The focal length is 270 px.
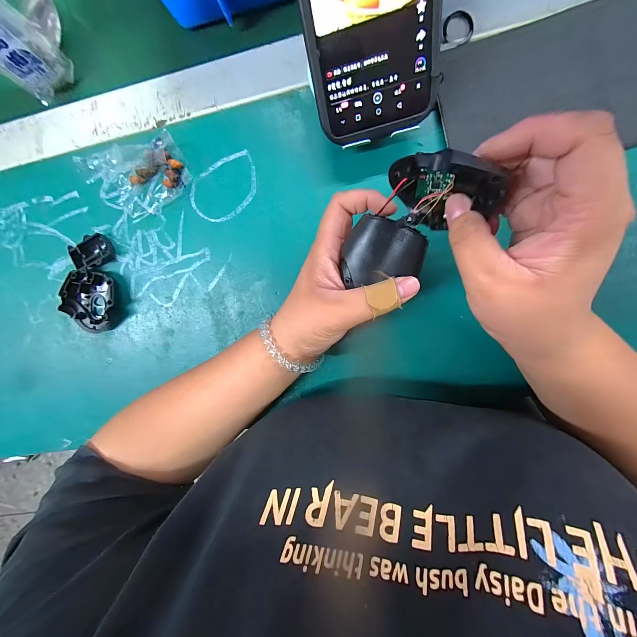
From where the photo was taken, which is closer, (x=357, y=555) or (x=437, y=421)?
(x=357, y=555)

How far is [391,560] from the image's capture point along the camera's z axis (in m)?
0.135

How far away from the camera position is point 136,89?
0.244 m

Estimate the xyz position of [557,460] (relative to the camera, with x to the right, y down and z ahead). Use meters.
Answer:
(0.138, 0.082, 0.155)

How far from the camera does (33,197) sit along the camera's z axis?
267 millimetres

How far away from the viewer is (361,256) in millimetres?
176

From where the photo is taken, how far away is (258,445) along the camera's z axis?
193mm

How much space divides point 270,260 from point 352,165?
0.111 meters

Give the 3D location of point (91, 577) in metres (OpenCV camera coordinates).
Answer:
(-0.122, 0.139, 0.144)

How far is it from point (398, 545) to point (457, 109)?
299 mm

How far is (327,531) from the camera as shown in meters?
0.140

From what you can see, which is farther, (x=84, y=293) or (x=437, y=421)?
(x=84, y=293)

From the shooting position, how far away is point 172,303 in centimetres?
26.9

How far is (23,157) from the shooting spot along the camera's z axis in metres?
0.265

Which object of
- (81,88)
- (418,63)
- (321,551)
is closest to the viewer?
(321,551)

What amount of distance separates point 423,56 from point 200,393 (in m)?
0.289

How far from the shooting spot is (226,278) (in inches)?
10.22

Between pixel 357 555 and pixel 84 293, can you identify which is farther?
pixel 84 293

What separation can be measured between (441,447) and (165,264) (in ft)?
0.930

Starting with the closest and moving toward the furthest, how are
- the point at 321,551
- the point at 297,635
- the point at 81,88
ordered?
1. the point at 297,635
2. the point at 321,551
3. the point at 81,88

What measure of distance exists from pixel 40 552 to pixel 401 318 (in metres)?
0.294

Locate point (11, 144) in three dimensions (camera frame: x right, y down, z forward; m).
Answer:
(-0.304, -0.172, 0.265)

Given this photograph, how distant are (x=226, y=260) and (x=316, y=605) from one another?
0.245 metres
